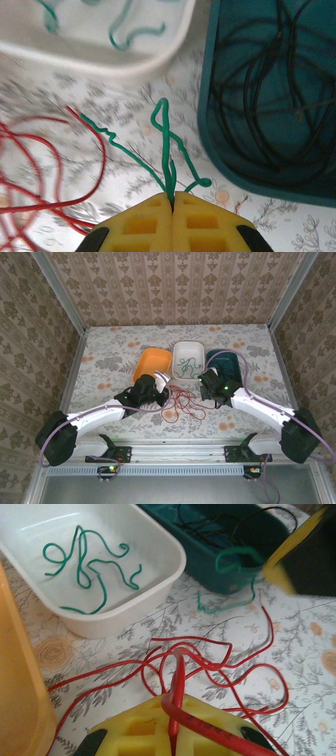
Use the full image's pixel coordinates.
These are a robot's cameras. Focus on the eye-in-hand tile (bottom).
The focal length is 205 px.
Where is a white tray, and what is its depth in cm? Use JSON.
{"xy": [177, 561], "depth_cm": 24.2}
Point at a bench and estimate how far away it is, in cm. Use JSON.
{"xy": [304, 662], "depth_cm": 27.2}
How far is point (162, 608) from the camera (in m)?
0.275
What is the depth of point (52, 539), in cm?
29.5
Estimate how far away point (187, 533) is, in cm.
35.4
